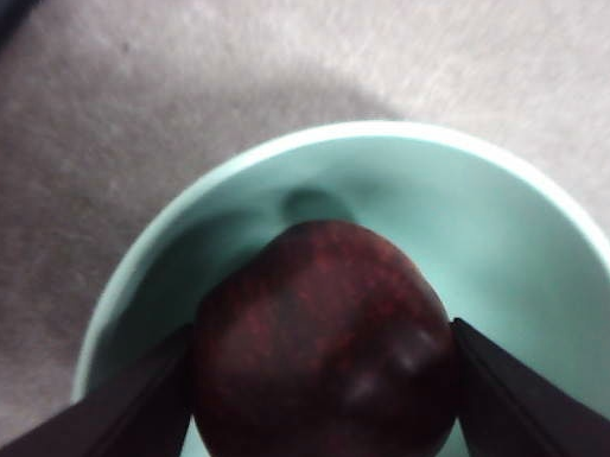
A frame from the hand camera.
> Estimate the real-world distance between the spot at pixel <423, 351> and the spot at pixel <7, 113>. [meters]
Roughly 0.136 meters.
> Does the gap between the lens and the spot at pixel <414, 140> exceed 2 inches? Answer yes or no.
Yes.
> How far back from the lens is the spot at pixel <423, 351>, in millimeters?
Roughly 103 millimeters.
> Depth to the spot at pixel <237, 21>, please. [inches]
Roughly 6.5 inches.
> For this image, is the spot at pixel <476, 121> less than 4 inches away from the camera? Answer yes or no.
No.
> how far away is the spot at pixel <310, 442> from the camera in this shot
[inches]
Roughly 3.9 inches.
